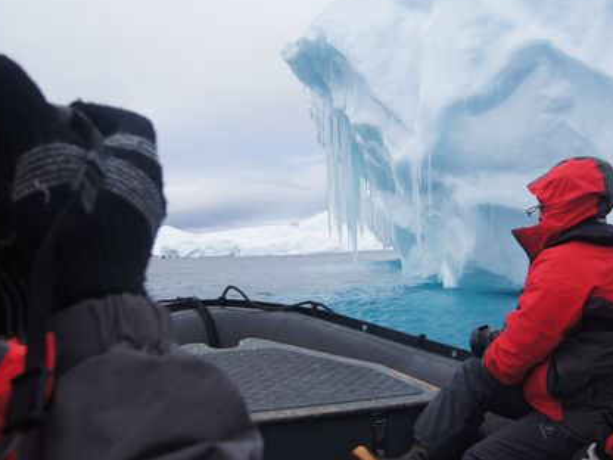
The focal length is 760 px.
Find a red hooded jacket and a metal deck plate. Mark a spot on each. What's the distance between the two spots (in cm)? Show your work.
Red hooded jacket: pixel (573, 300), depth: about 199.0 cm
Metal deck plate: pixel (307, 378), depth: about 246.0 cm
Difference across the image: about 77.7 cm
Depth difference = 246.0 - 199.0 = 47.0 cm
Distance = sqrt(difference across the image^2 + depth difference^2) = sqrt(77.7^2 + 47.0^2) = 90.8 cm
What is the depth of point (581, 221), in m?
2.138
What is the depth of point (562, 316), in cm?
199.4
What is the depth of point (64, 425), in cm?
85.9
